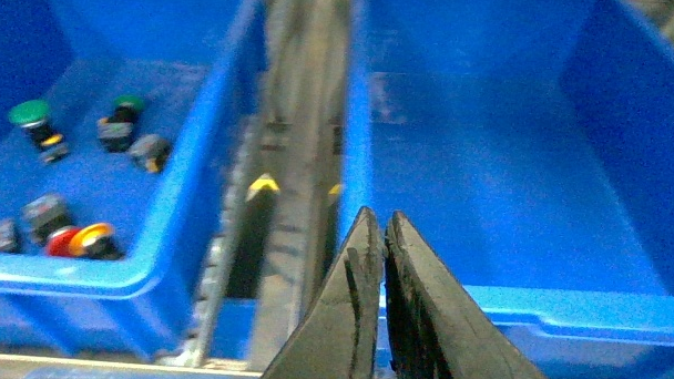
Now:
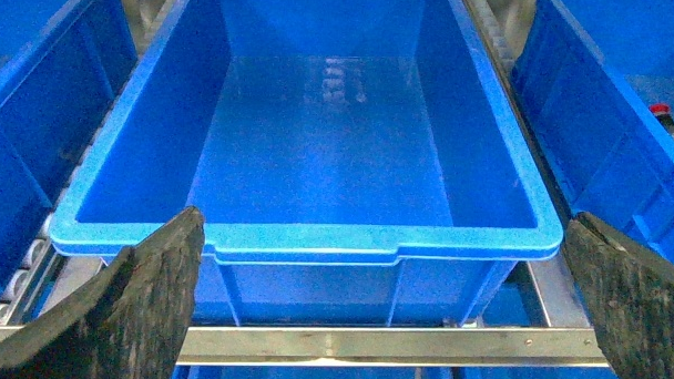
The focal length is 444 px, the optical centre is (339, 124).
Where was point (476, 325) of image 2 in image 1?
hidden
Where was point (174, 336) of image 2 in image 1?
on the gripper
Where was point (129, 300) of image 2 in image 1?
on the gripper
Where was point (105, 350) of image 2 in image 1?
on the gripper
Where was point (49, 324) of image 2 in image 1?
on the gripper
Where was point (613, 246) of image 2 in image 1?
on the gripper
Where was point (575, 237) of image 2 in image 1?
on the gripper
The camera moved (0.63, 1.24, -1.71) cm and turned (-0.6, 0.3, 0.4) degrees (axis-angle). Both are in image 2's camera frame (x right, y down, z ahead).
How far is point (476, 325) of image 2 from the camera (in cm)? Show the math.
Match in image 1: hidden, so can't triangulate
Estimated depth ≈ 37.6 cm
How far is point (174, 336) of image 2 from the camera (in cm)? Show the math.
Match in image 1: it moves with the camera, so can't triangulate
Estimated depth ≈ 8.3 cm
